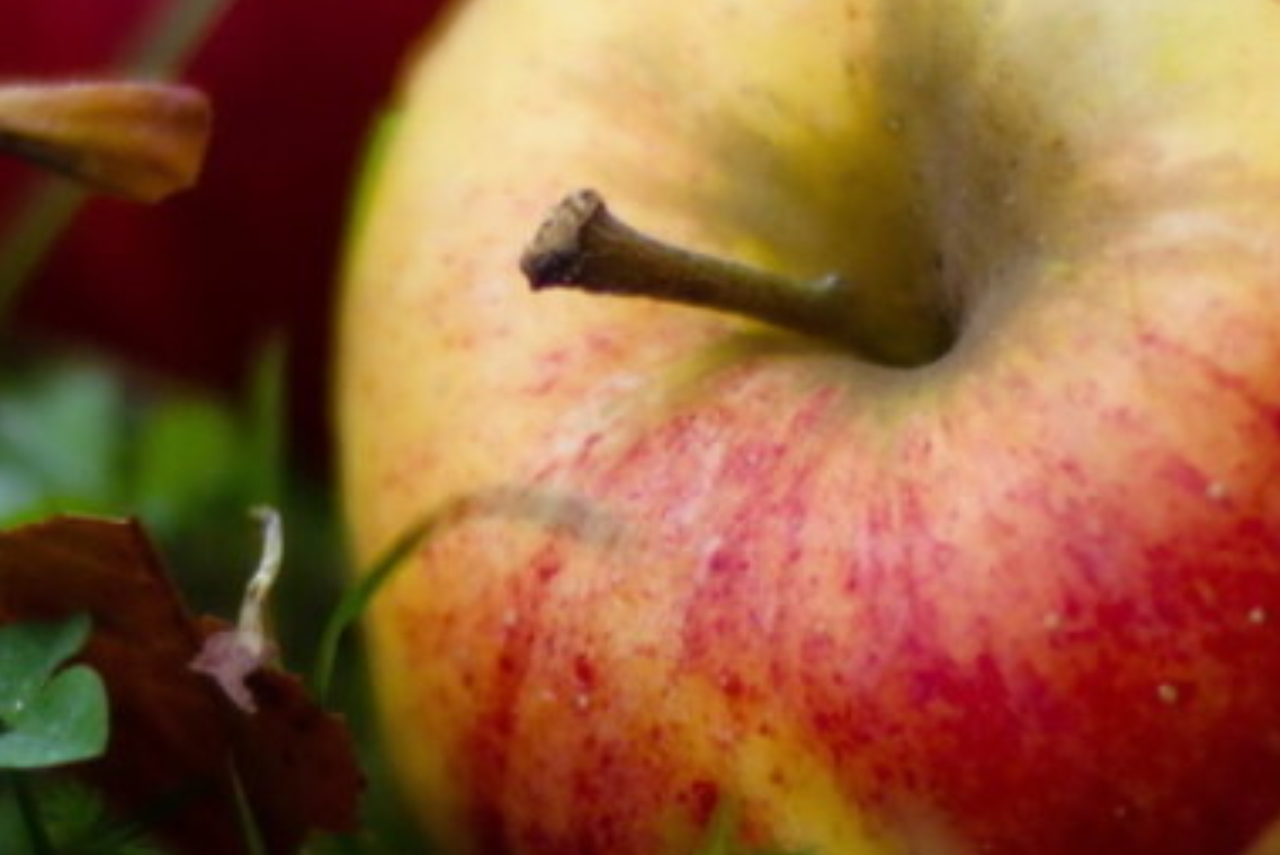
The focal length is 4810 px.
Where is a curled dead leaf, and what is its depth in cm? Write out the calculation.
Location: (184, 701)
Opposite edges: (25, 528), (309, 836)
Apparent size = √((309 − 25)² + (836 − 528)²) = 419 px
True size ≈ 2.0 cm
Depth = focal length × true size / apparent size = 4810 × 2.0 / 419 = 23.0 cm
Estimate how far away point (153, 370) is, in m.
0.307
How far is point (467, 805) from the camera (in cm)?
23.9
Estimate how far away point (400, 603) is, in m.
0.241
